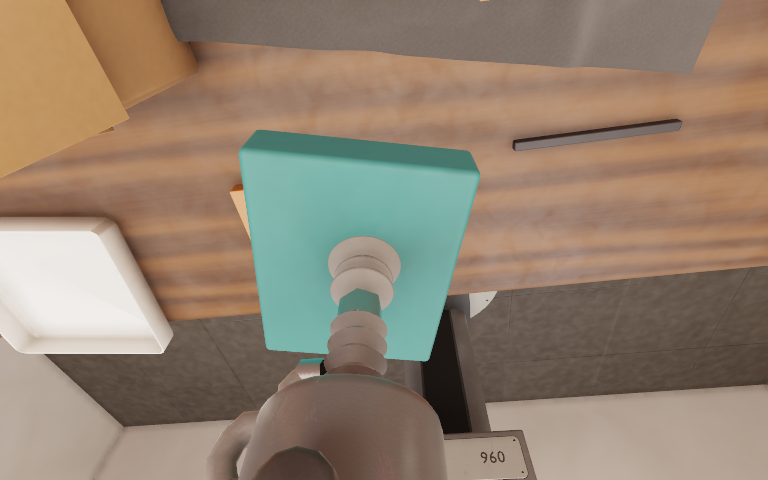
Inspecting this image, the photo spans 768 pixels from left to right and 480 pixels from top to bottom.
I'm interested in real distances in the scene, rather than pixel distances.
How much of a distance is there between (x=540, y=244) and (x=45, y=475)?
2.446 meters

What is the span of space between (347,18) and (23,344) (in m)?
0.653

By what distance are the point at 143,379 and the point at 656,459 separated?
8.201ft

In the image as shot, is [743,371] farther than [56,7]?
Yes

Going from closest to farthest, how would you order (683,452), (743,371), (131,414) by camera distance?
(683,452)
(743,371)
(131,414)

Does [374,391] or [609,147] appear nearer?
[374,391]

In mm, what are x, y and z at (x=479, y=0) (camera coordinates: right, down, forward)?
(78, -197, 299)

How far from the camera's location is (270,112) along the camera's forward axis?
1.189 ft

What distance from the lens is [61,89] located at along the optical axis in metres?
0.187

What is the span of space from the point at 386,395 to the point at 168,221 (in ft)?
1.503

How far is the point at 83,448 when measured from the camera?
1.908 m

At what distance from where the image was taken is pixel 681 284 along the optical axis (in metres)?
1.453

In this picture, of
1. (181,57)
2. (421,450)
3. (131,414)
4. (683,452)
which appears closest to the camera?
(421,450)

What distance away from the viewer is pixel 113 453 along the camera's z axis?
6.699 feet

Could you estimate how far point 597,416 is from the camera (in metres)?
1.834

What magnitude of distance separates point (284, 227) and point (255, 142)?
0.089 feet

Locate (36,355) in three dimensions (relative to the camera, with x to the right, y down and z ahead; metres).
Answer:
(-1.650, 0.549, 1.730)

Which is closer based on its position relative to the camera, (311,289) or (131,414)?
(311,289)

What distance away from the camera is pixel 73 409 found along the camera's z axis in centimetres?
187.8

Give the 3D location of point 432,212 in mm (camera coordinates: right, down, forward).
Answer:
(15, -8, 112)

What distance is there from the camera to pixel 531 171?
0.396 metres

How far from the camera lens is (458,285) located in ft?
1.627

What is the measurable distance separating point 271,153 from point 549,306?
5.365 ft
